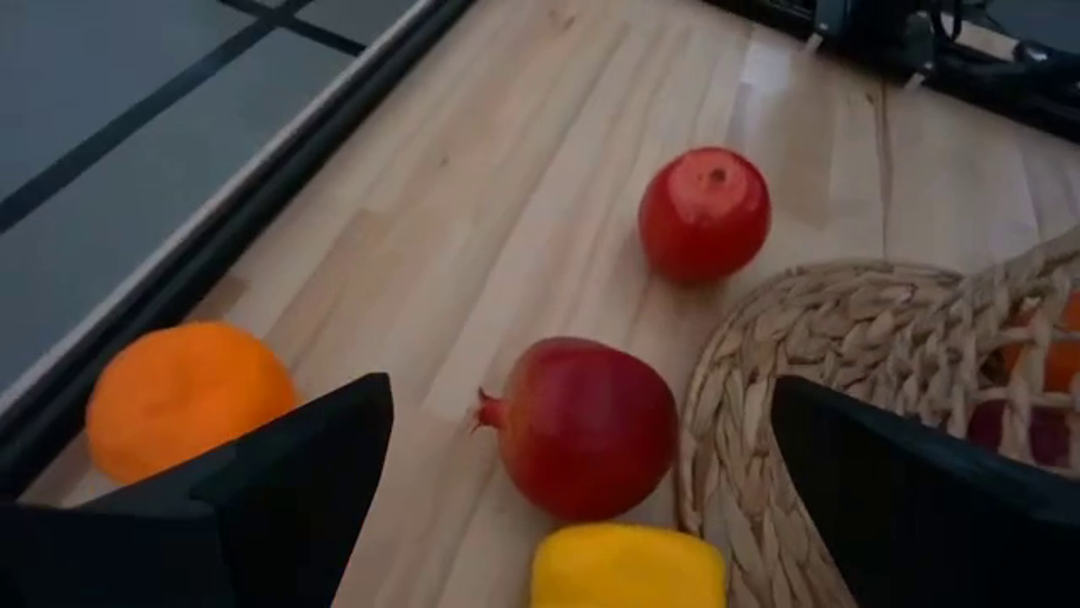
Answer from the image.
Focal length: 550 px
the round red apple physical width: 7.6 cm
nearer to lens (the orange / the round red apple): the orange
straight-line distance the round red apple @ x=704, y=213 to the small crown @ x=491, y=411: 16.6 cm
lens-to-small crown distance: 23.5 cm
